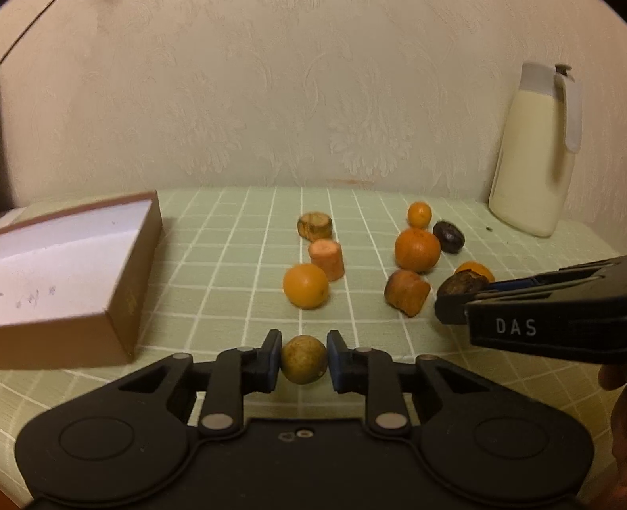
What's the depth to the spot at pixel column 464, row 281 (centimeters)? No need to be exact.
The camera is 18 centimeters from the spot at pixel column 464, row 281.
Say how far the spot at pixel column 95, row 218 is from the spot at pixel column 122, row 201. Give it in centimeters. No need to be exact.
Roughly 4 centimeters.
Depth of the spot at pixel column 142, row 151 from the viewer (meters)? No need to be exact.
About 0.43 meters.
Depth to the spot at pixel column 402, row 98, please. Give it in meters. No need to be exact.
Estimated at 0.41 meters.
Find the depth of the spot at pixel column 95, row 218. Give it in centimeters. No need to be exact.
Around 29 centimeters.
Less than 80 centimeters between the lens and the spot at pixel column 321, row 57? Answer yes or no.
Yes.
